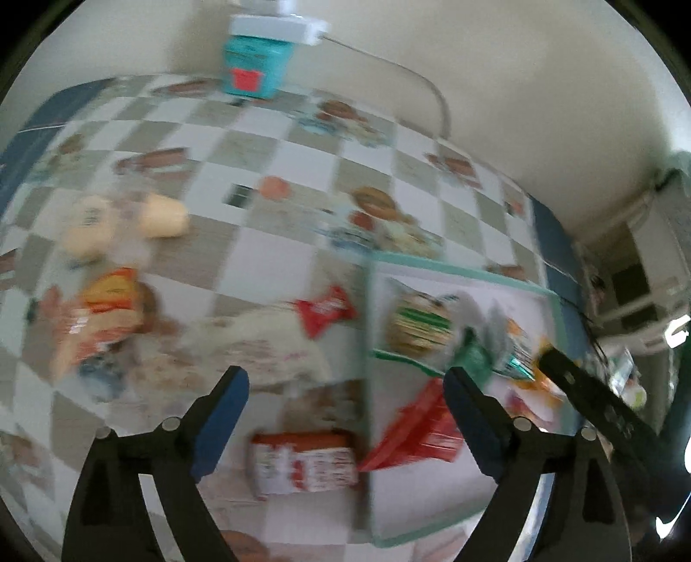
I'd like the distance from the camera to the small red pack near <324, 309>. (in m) The depth is 0.190 m.
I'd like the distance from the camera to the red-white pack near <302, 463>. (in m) The depth is 0.142 m.
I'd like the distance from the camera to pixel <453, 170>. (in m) The depth is 0.335 m.
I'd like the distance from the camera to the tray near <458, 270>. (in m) The depth is 0.235 m.
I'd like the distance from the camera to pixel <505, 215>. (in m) The depth is 0.346 m.
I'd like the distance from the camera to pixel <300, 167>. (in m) The depth is 0.246 m.
